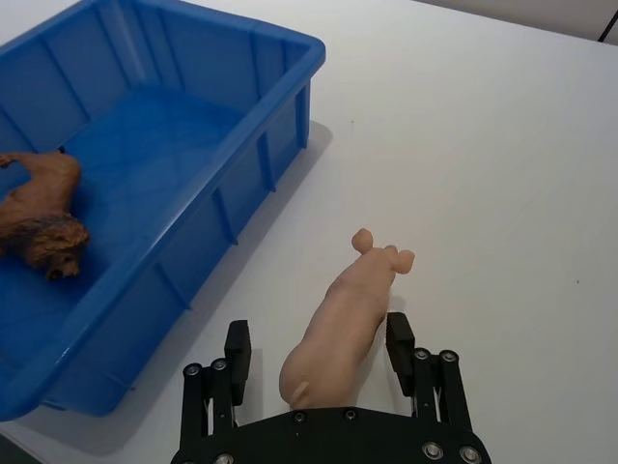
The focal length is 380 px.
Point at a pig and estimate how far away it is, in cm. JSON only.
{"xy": [340, 314], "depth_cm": 15.6}
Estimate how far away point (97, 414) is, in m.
0.17
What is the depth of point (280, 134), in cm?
23.1
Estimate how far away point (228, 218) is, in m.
0.21
